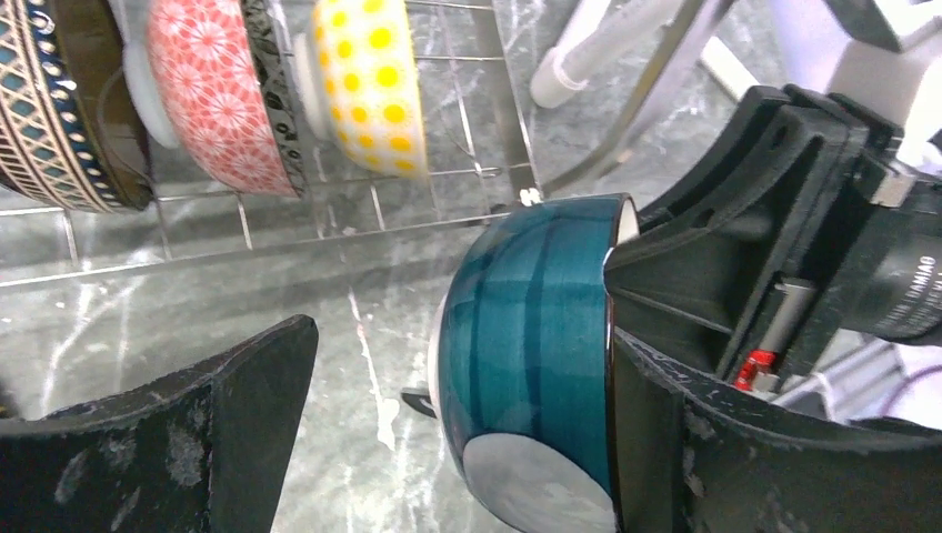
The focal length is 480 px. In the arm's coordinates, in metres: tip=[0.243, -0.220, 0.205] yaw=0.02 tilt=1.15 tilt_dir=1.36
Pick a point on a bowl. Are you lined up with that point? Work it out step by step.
Bowl: at (358, 72)
Where the gripper would land, going straight down: (450, 325)
Error right in the picture: about -0.021 m
Error up in the picture: about 0.117 m
Picture right, in the arm's axes = (cos(yaw), sin(yaw)) = (cos(0.02), sin(0.02)) = (1.000, 0.020)
Picture up, in the arm's axes = (-sin(yaw), cos(yaw)) = (-0.020, 1.000)
Move = error right * picture right + error up * picture up = -0.021 * (1.000, 0.020) + 0.117 * (-0.020, 1.000) = (-0.023, 0.117) m
New position = tip + move = (0.243, -0.220) + (-0.023, 0.117) = (0.220, -0.103) m
Length of the move = sqrt((-0.023)^2 + 0.117^2) = 0.119 m
Lined up (within 0.02 m)? 0.119 >= 0.02, so no
